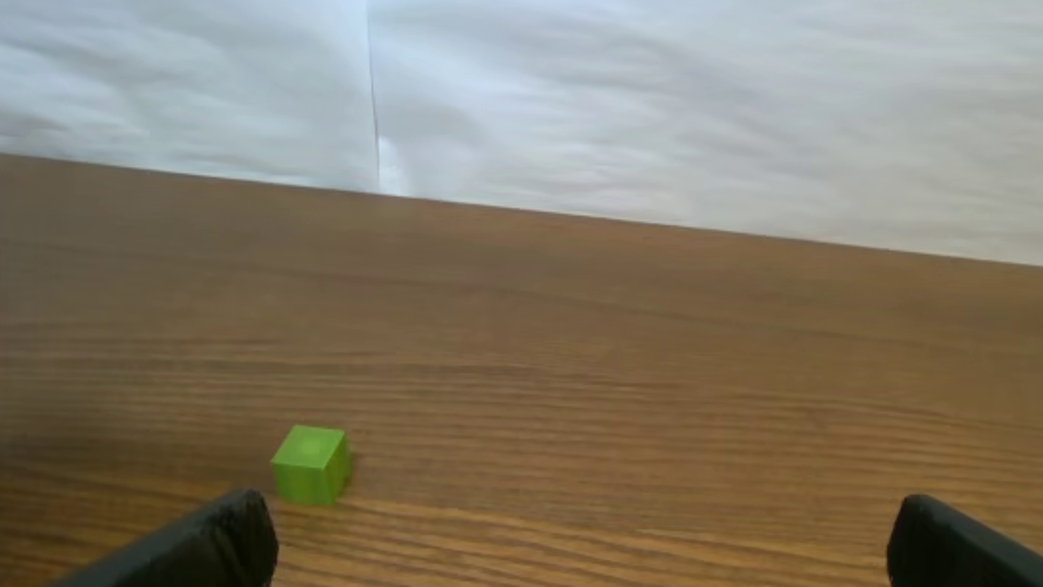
Compute the depth of the small matte green cube near column 314, row 453 in camera coordinates.
[A] 18.0 cm [B] 29.9 cm [C] 10.8 cm
B
Edge to edge, how wide is the small matte green cube near column 314, row 453?
[A] 3.4 cm [B] 1.0 cm [C] 1.8 cm [D] 0.5 cm
A
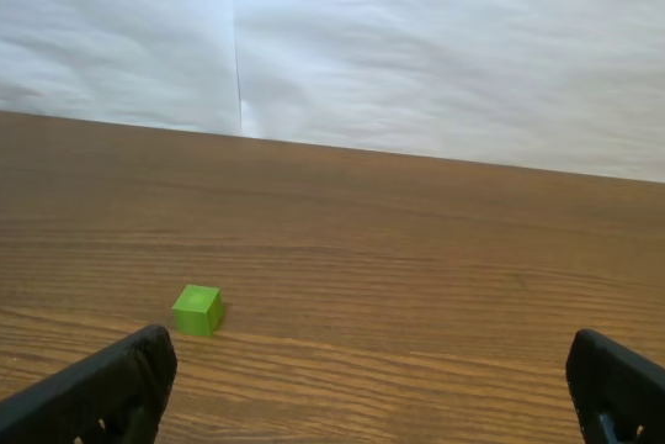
Compute the depth of the small matte green cube near column 196, row 308 in camera coordinates.
[A] 29.3 cm [B] 20.6 cm [C] 14.4 cm [D] 41.9 cm
A
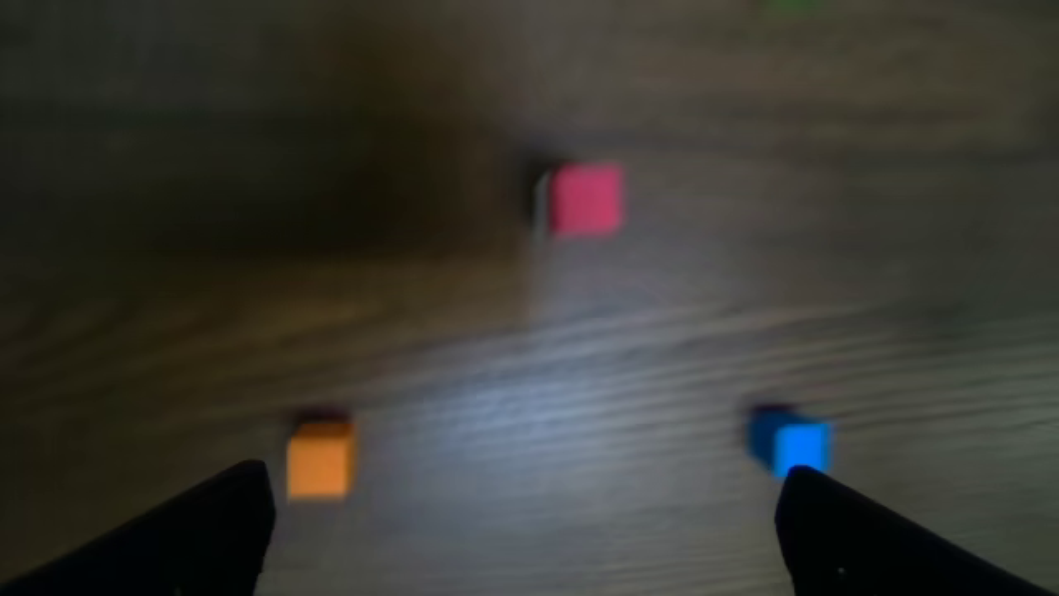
Compute the depth of the matte orange cube near column 321, row 447 in camera coordinates.
[A] 24.8 cm [B] 45.5 cm
A
